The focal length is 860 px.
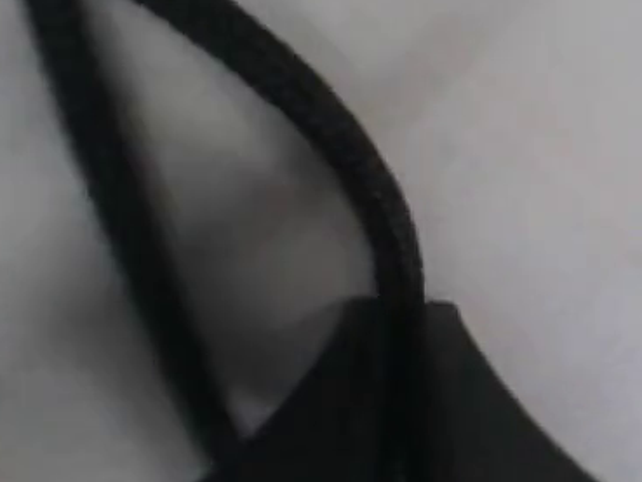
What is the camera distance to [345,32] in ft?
0.36

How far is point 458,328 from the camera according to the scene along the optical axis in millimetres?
109

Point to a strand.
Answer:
(256, 53)

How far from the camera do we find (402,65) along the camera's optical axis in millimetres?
114

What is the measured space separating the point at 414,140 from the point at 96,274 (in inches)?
1.81

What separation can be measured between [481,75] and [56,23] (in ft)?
0.18

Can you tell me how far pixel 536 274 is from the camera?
0.431 feet

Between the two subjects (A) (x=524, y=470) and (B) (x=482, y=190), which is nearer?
(A) (x=524, y=470)

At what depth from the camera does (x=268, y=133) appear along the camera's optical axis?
0.370 feet

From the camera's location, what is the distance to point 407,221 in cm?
11.8

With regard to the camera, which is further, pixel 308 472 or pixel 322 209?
pixel 322 209

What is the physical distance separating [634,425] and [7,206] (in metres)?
0.11

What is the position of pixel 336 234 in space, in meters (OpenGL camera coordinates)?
(0.002, 0.001, -0.120)

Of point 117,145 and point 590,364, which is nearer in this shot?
point 117,145

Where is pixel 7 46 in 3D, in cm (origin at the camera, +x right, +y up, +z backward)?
(-3.7, 2.3, -10.2)

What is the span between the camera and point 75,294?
0.379ft

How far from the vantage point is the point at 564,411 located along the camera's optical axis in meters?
0.14
